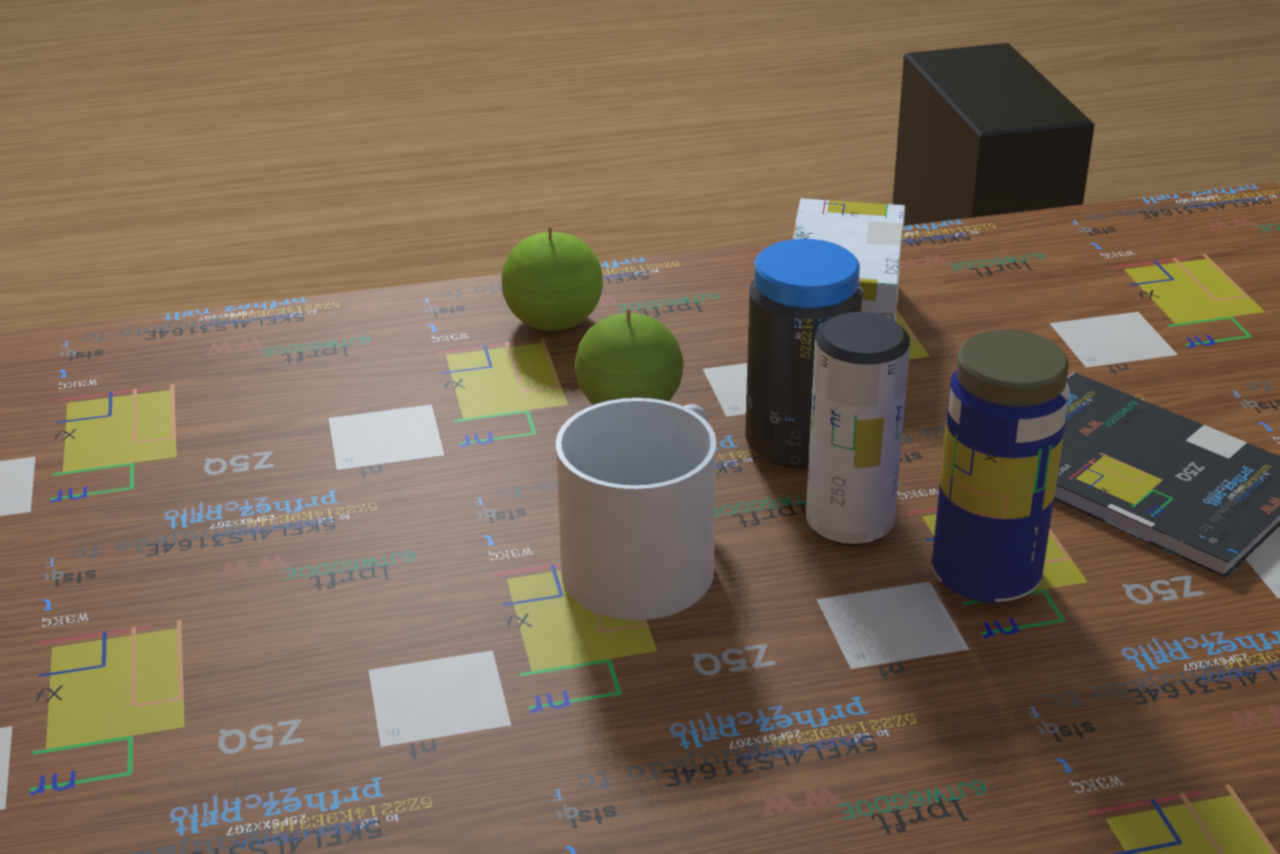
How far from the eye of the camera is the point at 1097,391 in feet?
3.862

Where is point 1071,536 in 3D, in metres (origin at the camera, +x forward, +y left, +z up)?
(1.068, -0.257, -0.065)

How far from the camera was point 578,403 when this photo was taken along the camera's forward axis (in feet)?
3.912

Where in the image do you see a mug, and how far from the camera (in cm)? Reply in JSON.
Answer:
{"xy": [637, 526], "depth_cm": 97.0}

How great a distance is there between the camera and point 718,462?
113.4 centimetres

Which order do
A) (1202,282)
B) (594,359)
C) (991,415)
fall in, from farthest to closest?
(1202,282) → (594,359) → (991,415)

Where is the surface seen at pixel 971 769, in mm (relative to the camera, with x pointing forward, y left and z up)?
(908, -168, -174)

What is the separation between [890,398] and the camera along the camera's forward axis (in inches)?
39.53

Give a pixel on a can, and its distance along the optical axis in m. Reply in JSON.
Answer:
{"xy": [856, 427], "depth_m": 1.010}

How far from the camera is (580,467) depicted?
1.035 m

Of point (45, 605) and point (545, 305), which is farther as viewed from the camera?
point (545, 305)

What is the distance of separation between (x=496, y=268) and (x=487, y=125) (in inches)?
21.73

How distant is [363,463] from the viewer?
113.7 cm

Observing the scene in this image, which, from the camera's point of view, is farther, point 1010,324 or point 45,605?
point 1010,324

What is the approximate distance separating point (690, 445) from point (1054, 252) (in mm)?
462

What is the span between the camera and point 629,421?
1035 millimetres

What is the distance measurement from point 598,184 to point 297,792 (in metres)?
2.303

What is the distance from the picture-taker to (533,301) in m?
1.233

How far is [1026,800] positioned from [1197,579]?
0.216 m
